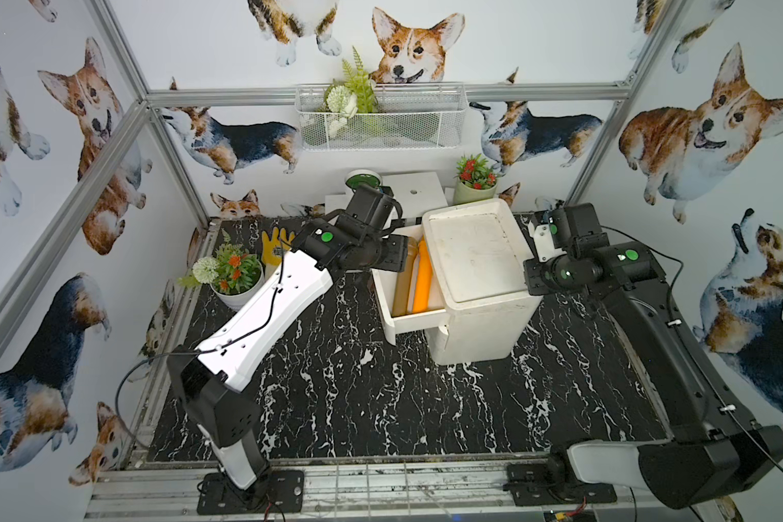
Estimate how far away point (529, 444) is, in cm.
80.9
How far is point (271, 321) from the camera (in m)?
0.462
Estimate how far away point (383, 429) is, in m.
0.830
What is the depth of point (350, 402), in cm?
86.6
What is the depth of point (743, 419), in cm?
39.9
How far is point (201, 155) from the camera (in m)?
1.088
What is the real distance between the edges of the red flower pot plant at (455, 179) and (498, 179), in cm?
10.7
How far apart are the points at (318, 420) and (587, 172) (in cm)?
100.9
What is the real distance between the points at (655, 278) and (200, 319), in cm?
97.7
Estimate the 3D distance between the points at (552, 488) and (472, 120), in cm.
84.9
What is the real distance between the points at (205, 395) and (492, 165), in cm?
99.1
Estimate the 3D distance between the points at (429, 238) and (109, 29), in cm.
81.0
